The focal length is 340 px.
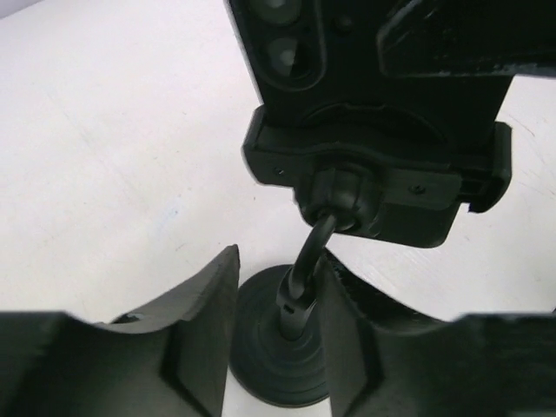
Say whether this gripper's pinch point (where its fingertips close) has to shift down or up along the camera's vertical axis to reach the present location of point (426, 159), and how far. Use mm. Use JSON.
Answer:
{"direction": "up", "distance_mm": 34}

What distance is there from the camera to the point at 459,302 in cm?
28.9

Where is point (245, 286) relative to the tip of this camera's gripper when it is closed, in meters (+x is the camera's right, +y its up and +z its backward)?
(-0.027, -0.043, -0.135)

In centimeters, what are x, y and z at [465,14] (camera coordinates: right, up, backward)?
(3.6, 3.9, -6.6)

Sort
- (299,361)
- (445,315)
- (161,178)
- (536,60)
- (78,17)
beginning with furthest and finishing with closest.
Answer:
(78,17) → (161,178) → (445,315) → (299,361) → (536,60)

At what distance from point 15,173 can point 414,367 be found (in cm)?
42.6

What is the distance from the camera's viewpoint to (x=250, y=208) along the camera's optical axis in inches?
12.96

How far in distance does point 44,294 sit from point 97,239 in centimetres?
6.3

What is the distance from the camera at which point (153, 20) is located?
1.483 ft

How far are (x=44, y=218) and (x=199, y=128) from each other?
17.7 centimetres

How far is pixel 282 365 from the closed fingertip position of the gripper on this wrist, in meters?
0.147

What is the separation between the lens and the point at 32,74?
41.0cm

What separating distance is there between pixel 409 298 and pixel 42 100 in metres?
0.450

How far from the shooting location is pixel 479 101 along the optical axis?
0.090 metres

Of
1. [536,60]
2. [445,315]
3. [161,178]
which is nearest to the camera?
[536,60]

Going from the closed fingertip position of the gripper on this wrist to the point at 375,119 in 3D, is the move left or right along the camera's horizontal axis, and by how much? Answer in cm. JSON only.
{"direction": "right", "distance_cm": 3.1}

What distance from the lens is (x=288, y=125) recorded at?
11.9 centimetres

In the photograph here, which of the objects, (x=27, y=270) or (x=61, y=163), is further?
(x=61, y=163)

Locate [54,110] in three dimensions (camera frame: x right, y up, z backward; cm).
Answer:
(-25.8, 11.8, -38.5)

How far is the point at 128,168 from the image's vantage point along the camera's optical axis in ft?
1.150

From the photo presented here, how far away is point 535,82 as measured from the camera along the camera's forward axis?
398mm

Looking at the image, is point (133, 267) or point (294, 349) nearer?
point (294, 349)

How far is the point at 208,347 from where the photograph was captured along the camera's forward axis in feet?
0.271

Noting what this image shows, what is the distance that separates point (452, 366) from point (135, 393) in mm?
44

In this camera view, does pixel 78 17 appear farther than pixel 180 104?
Yes

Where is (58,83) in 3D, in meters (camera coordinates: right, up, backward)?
(-0.265, 0.156, -0.403)

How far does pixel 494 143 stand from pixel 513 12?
50 millimetres
